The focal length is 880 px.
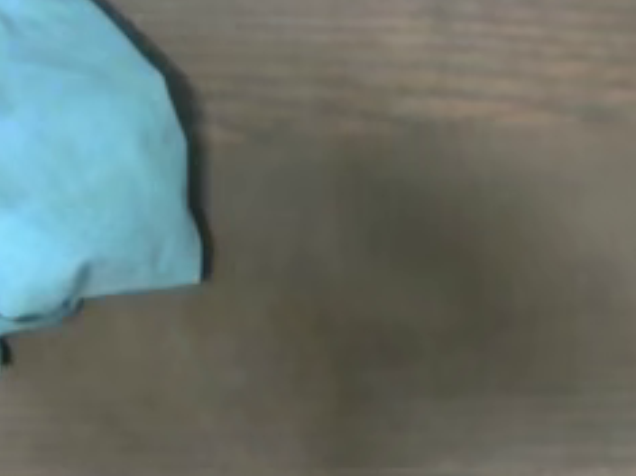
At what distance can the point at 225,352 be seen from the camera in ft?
1.264

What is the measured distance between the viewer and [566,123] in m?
0.417

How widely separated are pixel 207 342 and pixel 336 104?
0.130m

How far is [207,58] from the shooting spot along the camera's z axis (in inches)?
17.79

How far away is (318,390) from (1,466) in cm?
12.6

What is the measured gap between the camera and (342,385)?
374 mm

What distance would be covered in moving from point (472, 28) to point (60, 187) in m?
0.213

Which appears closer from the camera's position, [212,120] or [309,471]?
[309,471]

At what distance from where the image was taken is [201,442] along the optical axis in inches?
14.58

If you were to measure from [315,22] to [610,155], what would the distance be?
163 mm

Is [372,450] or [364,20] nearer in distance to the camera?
[372,450]

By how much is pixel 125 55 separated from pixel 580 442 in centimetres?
24.5

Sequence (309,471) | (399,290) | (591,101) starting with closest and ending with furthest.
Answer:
1. (309,471)
2. (399,290)
3. (591,101)

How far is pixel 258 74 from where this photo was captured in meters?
0.445

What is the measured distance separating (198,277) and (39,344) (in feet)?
0.236

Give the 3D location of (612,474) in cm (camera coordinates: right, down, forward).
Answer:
(12.1, 9.8, 34.4)

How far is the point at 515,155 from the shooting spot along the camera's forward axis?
1.353ft

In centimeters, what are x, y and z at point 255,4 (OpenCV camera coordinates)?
(-2.9, -11.8, 46.4)

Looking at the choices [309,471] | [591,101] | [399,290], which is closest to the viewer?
[309,471]

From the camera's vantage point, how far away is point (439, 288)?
38.8cm

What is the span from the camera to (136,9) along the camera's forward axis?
0.469 metres

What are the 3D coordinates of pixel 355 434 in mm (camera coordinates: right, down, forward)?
(17, 81, 364)

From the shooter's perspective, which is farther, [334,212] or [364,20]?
[364,20]
